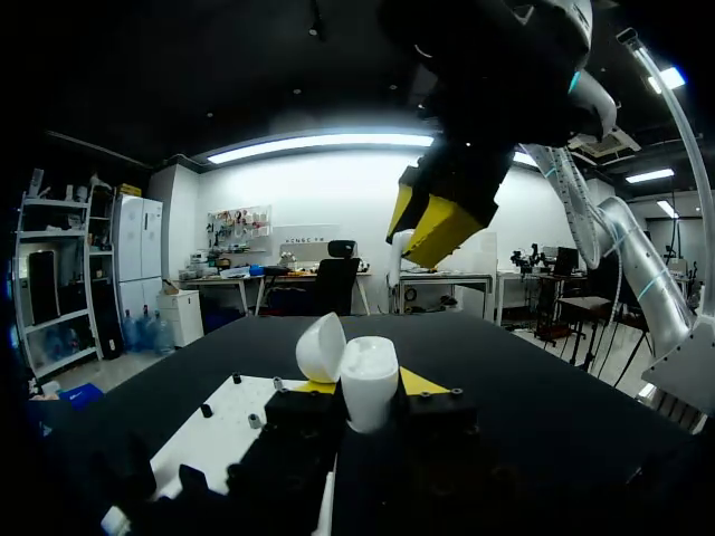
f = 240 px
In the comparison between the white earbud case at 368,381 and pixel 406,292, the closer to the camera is the white earbud case at 368,381.
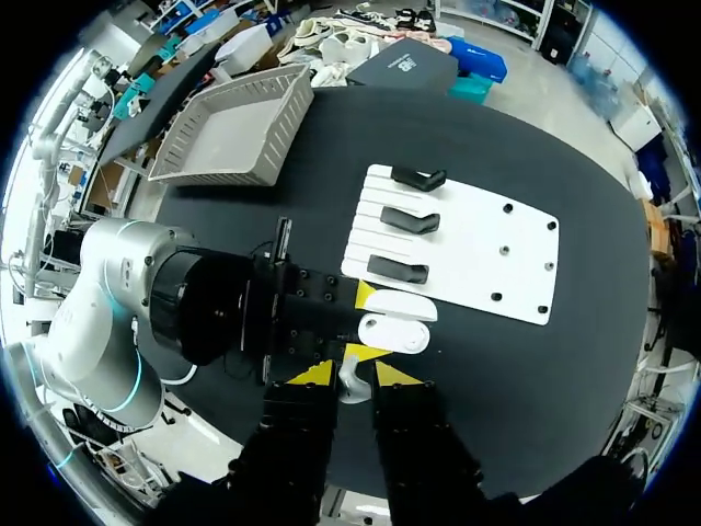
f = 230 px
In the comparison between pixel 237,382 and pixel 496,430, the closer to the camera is pixel 496,430.
